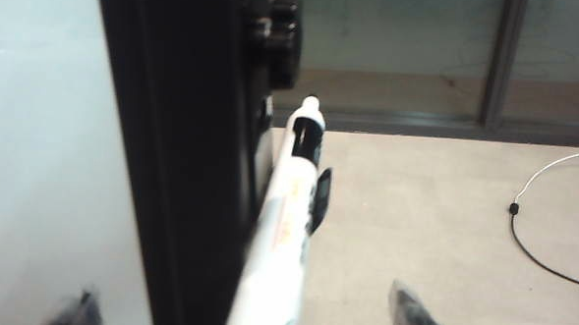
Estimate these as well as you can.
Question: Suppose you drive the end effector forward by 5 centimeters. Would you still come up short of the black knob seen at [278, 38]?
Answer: no

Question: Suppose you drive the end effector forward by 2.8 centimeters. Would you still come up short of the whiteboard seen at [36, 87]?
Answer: yes

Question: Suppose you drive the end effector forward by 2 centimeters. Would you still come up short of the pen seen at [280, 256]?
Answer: no

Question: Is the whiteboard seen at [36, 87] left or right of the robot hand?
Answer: For the whiteboard seen at [36, 87], it's left.

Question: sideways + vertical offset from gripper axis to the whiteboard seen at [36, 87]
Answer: You'd move 5.6 centimeters to the left and 3.0 centimeters up.

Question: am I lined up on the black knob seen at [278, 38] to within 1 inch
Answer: no

